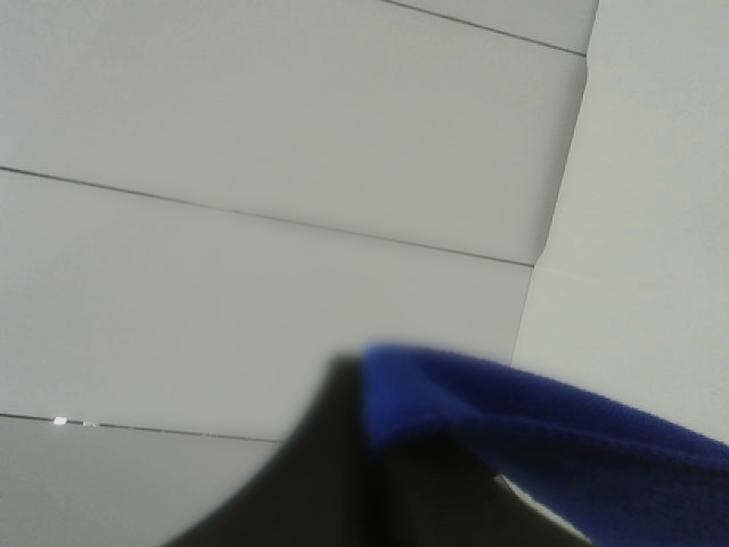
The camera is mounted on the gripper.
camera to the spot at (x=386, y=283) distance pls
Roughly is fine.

Around 1067 mm.

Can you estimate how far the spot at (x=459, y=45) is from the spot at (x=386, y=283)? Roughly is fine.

Around 455 mm.

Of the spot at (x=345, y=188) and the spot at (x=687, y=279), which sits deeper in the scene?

The spot at (x=345, y=188).

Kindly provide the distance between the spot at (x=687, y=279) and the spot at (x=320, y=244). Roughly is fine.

Around 582 mm.

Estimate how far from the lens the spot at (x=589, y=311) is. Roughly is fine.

Around 907 mm.

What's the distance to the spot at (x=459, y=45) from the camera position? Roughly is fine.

Around 1020 mm.

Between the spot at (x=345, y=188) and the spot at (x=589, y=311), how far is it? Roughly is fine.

Around 462 mm.

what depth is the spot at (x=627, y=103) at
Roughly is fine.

Around 914 mm.

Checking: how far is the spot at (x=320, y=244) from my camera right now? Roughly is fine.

Around 1031 mm.

